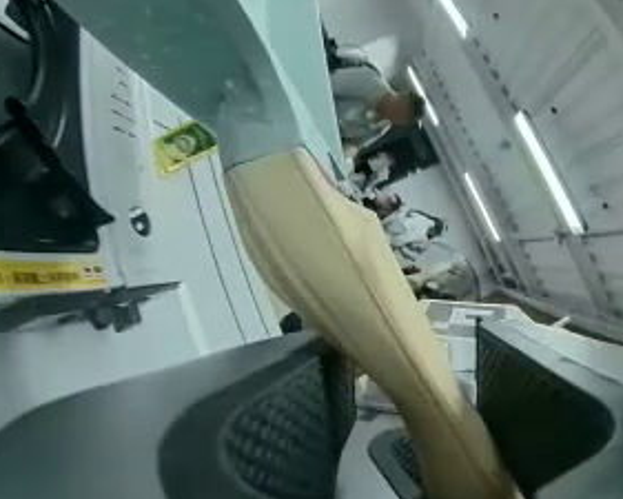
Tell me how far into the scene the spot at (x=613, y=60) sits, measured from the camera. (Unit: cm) 141.7 centimetres or so.
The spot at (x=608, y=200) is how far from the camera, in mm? 2235 millimetres from the camera.
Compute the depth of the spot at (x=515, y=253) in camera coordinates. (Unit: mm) The camera is 4119 millimetres from the spot at (x=515, y=253).
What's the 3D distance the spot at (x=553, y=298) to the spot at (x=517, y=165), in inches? Close to 79.3 inches.
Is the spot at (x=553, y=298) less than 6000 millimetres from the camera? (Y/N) Y
